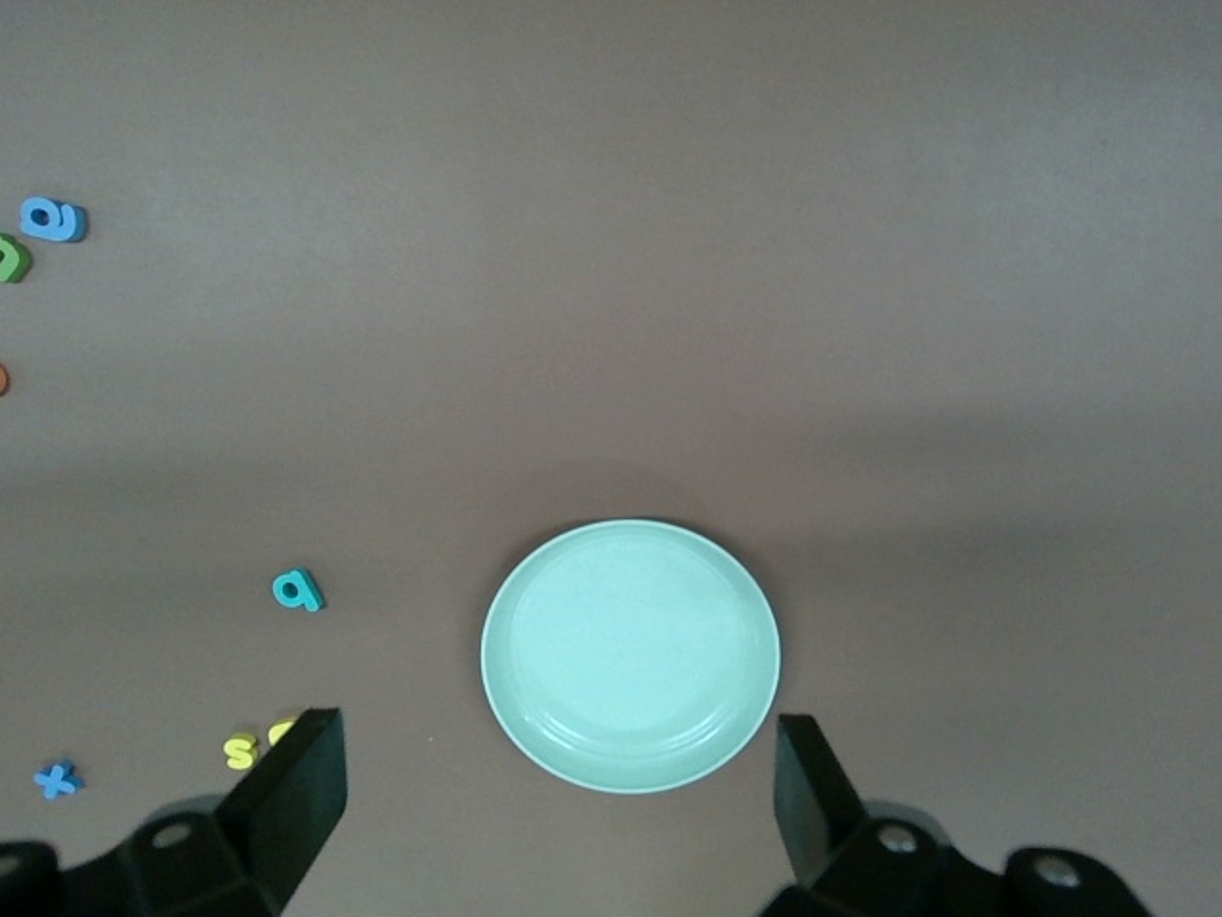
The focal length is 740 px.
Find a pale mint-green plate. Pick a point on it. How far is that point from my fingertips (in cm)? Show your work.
Where the fingertips would meet: at (566, 730), depth ~ 16.4 cm
Pale mint-green plate: at (631, 654), depth ~ 50.9 cm
Ahead = object depth - fingertip depth = 50.9 - 16.4 = 34.5 cm
Right of the fingertips ~ 2.1 cm
Down from the fingertips ~ 7.3 cm
Total distance = sqrt(ahead**2 + right**2 + down**2) = sqrt(34.5**2 + 2.1**2 + 7.3**2) = 35.3 cm
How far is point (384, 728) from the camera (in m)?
0.530
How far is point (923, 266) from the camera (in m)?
0.452
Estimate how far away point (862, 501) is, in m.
0.485
